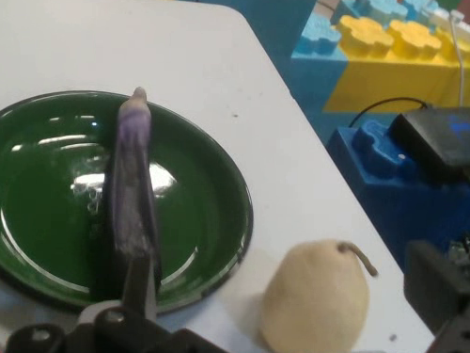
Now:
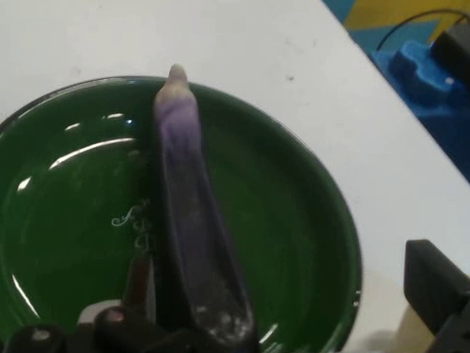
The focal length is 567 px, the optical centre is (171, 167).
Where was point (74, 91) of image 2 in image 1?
[60, 96]
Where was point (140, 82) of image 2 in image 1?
[110, 96]
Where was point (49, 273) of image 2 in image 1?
[20, 215]
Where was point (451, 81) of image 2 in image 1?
[403, 156]
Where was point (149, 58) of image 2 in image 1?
[126, 87]
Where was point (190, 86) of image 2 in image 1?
[148, 103]
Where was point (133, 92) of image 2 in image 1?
[105, 103]
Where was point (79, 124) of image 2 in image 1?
[59, 118]
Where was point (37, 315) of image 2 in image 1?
[5, 239]
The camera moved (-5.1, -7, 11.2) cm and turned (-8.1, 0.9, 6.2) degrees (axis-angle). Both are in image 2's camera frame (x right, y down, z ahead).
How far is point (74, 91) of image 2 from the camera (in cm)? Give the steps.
Match in image 1: (60, 96)
Lens distortion: small
Corrected for the turn = (60, 96) rotated by (8.1, -0.9, -6.2) degrees = (36, 26)
Parallax in y = 26 − 91 = -65 px
Pixels from centre = 26 − 167 = -141 px
Depth = (focal length × move down − pixels from centre × move ahead) / parallax = (567 × (-7) − (-141) × 11.2) / (-65) = (-3969 − (-1579.2)) / (-65) = -2389.8 / (-65) = 36.8 cm
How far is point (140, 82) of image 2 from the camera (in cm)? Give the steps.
Match in image 1: (110, 96)
Lens distortion: small
Corrected for the turn = (110, 96) rotated by (8.1, -0.9, -6.2) degrees = (87, 20)
Parallax in y = 20 − 82 = -62 px
Pixels from centre = 20 − 167 = -147 px
Depth = (focal length × move down − pixels from centre × move ahead) / parallax = (567 × (-7) − (-147) × 11.2) / (-62) = (-3969 − (-1646.4)) / (-62) = -2322.6 / (-62) = 37.5 cm
